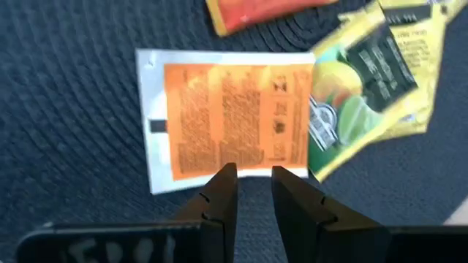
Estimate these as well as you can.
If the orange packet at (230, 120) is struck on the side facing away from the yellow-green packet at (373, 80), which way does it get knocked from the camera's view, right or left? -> right
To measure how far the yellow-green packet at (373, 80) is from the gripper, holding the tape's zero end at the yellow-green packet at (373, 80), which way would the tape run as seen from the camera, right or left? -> left
